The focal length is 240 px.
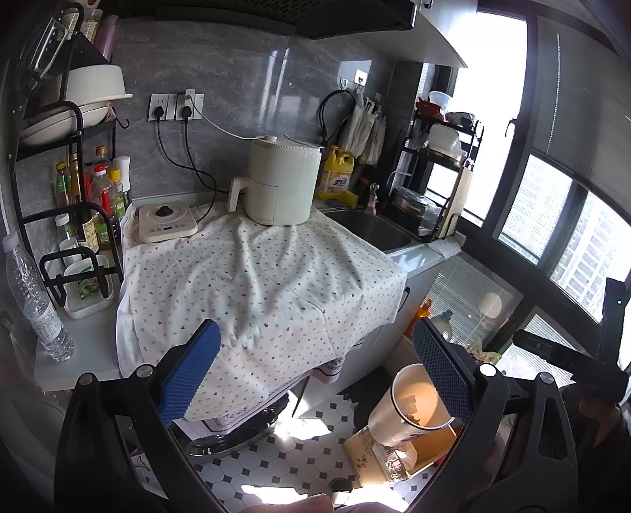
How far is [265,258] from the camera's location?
0.591 metres

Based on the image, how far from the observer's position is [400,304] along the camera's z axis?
833mm

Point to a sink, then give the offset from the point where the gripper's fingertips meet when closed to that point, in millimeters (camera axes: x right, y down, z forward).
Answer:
[371,229], offset (251, -138, 932)

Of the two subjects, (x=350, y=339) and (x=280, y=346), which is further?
(x=350, y=339)

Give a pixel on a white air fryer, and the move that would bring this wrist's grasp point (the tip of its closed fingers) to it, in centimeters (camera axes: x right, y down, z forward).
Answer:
(280, 182), offset (-9.7, -23.4, 53.3)

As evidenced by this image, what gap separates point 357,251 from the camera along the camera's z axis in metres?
0.695

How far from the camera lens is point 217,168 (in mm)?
756

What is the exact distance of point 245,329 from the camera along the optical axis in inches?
15.34

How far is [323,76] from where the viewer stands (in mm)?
773

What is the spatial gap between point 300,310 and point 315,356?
153 mm

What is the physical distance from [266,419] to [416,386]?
0.531 metres

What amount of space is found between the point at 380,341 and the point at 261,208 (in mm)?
738

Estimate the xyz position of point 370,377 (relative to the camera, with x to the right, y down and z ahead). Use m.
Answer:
(0.338, 0.765, 1.326)

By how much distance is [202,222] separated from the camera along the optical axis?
66.7 centimetres

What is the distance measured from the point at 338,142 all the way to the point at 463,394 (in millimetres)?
1061

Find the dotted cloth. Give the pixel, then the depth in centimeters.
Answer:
(256,276), 52.5 centimeters

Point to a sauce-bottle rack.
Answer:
(83, 202)

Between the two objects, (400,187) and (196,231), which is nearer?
(196,231)

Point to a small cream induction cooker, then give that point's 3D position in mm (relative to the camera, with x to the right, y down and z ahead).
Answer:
[166, 225], at (-407, -74, 572)

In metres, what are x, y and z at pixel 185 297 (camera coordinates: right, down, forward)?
(-0.252, 0.087, 0.418)

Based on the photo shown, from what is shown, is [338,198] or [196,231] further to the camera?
[338,198]

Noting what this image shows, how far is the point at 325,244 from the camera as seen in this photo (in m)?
0.714
